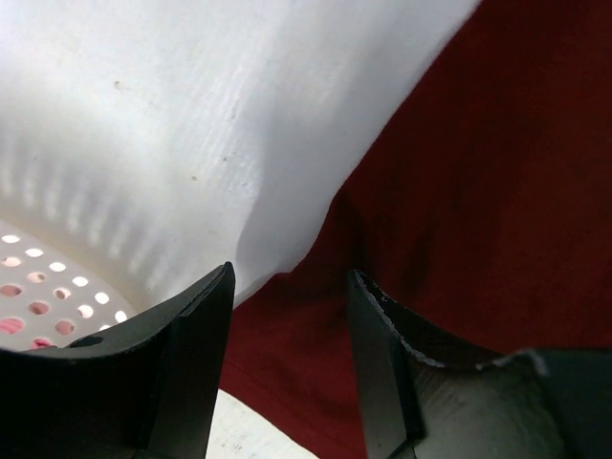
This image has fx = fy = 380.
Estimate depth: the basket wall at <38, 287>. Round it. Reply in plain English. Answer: Roughly 5 inches from the viewpoint.
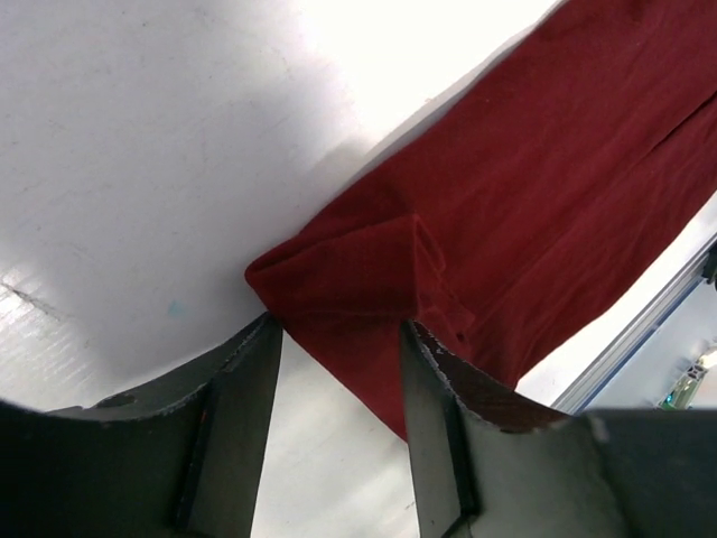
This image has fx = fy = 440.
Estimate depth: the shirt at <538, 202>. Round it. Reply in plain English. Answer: Roughly 8 inches from the viewpoint.
